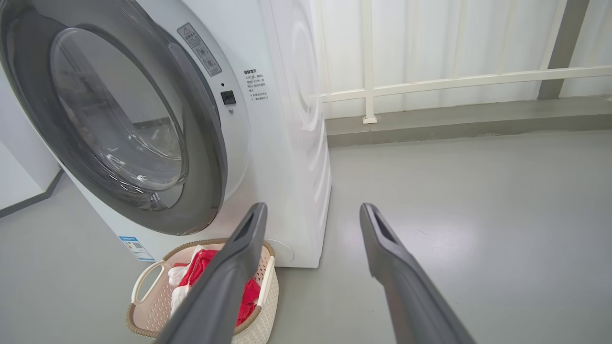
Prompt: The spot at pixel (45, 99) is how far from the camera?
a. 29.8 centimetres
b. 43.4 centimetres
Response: b

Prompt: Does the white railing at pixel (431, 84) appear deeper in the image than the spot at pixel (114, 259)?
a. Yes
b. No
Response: a

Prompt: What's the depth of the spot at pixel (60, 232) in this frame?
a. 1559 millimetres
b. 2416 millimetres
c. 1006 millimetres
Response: c

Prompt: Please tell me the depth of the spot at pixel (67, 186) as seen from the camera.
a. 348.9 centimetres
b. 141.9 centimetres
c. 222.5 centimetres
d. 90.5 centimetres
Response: b

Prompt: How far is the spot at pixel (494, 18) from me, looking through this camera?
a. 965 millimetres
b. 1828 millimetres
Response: a

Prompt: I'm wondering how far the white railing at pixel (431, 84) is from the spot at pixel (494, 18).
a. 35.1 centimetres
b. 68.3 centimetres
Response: a

